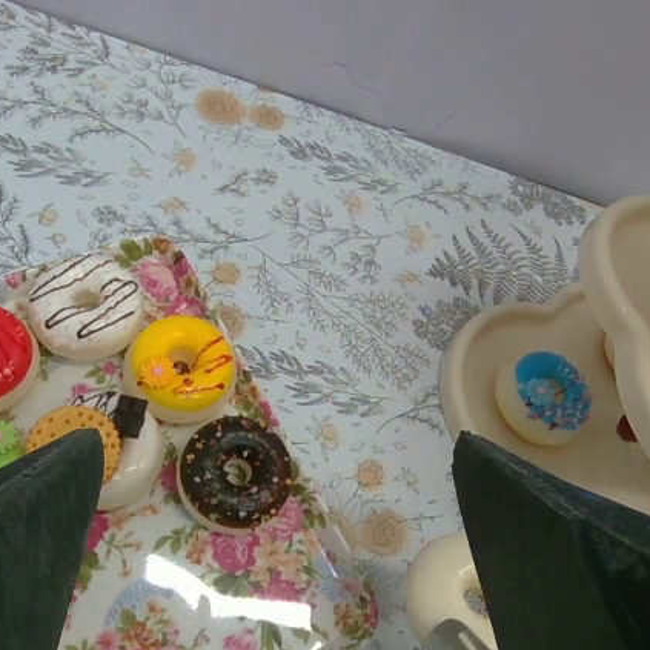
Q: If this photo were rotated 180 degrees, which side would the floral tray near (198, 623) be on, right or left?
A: right
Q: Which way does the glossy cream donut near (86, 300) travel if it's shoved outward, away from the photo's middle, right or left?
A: left
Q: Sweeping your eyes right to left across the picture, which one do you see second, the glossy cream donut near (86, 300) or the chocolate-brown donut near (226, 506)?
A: the glossy cream donut
